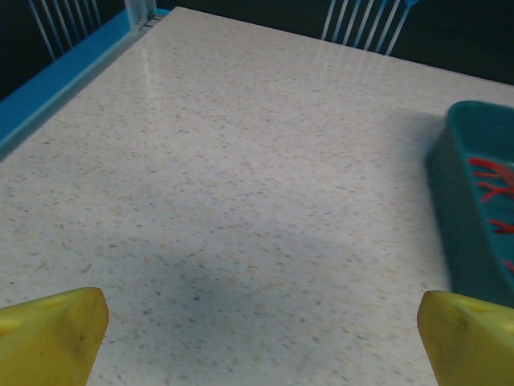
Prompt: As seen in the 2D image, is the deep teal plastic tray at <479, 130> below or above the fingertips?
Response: In the 2D image, the deep teal plastic tray at <479, 130> is above the fingertips.

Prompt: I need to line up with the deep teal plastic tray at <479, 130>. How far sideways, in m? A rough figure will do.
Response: Just about 0.24 m right.

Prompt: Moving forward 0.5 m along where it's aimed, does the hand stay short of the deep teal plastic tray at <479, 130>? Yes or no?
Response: No.

